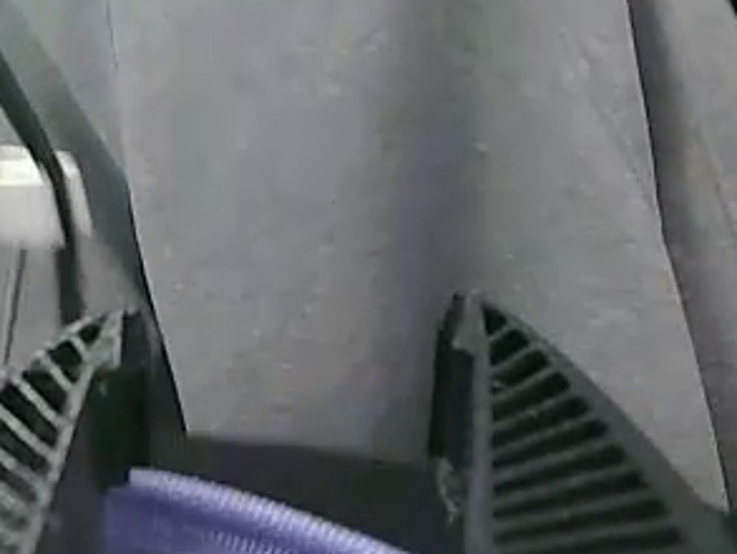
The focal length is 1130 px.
Estimate the camera's range to the spot at (x=715, y=36). I need it in mm. 521 mm.
If I'm looking through this camera, how far away is the spot at (x=539, y=112) in mm? 530 mm.
I want to know how far the spot at (x=398, y=525) is from the camera. I need it in mm. 456 mm.
